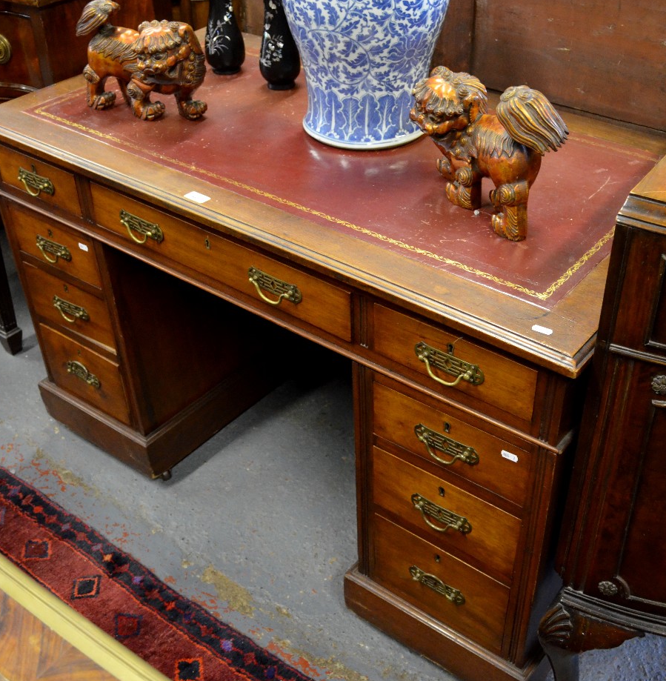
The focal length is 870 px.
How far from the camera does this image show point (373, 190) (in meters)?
1.54

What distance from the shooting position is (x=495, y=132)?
1342 millimetres

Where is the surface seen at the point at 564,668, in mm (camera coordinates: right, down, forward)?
(402, 569, 1518)

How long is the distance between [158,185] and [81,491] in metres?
0.95

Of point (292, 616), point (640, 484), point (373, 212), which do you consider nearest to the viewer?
point (640, 484)

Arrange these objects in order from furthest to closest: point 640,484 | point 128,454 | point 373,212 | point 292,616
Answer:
point 128,454
point 292,616
point 373,212
point 640,484

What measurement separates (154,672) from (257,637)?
1.07 metres

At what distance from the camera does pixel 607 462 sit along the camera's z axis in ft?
4.04

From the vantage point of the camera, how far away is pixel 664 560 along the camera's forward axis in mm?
1276

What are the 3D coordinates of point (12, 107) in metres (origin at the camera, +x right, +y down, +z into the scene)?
(-0.70, -0.51, 1.91)

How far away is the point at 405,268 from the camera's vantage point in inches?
52.5

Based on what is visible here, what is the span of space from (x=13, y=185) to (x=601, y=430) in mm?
1396

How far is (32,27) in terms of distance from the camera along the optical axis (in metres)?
2.08

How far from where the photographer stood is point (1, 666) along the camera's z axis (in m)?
0.82

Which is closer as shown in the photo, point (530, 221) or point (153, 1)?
point (530, 221)

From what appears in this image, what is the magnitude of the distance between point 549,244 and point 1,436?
1636 millimetres

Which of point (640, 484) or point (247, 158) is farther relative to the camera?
point (247, 158)

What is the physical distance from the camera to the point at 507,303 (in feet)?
4.10

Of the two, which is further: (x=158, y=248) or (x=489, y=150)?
(x=158, y=248)

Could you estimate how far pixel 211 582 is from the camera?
1.95 metres

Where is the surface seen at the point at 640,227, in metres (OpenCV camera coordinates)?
(0.36, -0.13, 1.02)

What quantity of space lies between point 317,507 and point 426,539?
56 cm

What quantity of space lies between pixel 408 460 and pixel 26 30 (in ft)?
4.64
